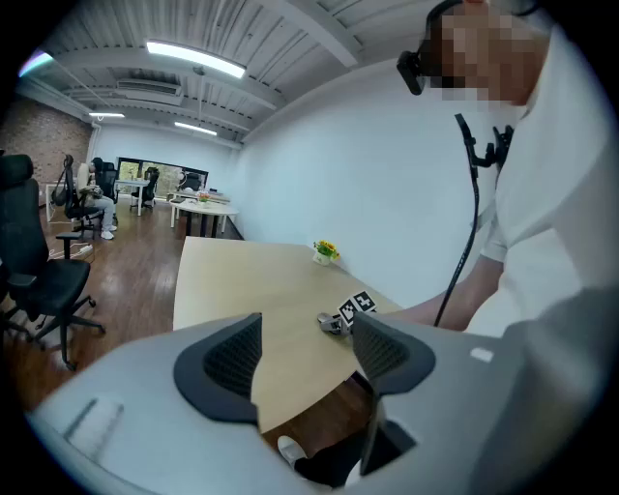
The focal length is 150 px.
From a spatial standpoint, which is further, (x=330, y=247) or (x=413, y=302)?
(x=330, y=247)

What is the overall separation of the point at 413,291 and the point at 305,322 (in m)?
0.656

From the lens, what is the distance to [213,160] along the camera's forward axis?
13.779ft

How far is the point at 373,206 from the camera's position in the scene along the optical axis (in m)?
0.925

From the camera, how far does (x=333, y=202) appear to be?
119.0 centimetres

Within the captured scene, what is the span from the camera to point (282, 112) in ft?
6.626

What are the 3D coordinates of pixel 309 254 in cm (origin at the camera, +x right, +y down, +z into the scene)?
(-0.7, 7.0, 117.3)

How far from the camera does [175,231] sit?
224.1cm

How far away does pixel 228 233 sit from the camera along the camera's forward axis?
314.9 cm

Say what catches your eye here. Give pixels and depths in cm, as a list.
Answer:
- distant mouse [331, 322]: 42.6 cm

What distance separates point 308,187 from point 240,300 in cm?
127.9

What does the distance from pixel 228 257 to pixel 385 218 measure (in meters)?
0.954

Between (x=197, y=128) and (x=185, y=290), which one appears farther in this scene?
(x=197, y=128)

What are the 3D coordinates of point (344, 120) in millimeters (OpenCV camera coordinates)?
(327, -1182, 1099)

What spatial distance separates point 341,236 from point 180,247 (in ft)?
7.942

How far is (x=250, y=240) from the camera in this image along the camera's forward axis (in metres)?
2.600

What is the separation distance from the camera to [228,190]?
173.87 inches

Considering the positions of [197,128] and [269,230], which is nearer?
[269,230]
